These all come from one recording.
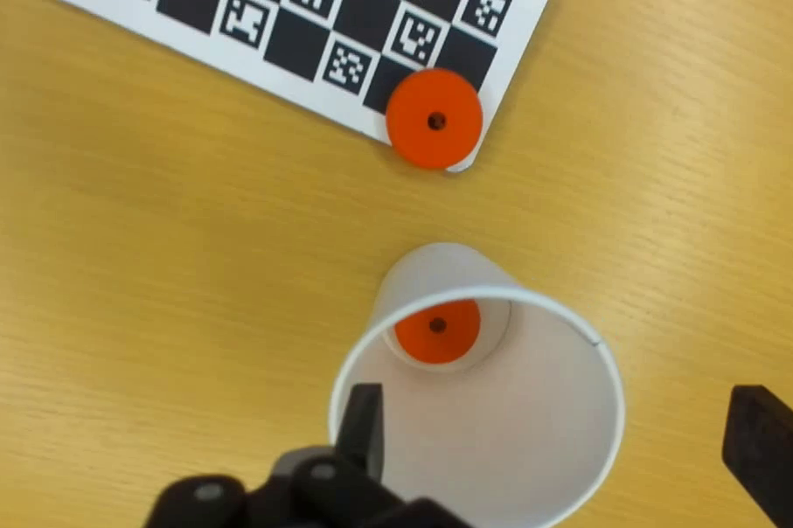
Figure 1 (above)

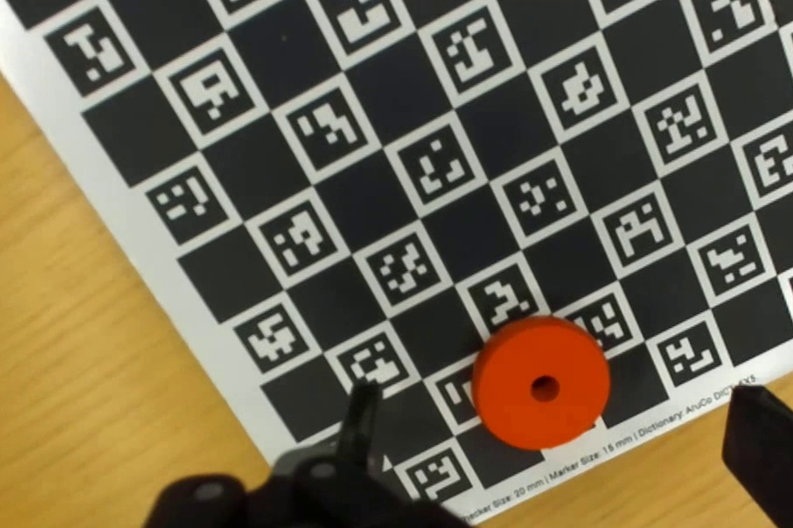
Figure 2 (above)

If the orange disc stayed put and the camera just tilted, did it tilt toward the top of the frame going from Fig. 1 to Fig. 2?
Yes.
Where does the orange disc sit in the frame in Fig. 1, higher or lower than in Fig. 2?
Higher.
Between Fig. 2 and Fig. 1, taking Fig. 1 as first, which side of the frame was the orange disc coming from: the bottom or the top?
The top.
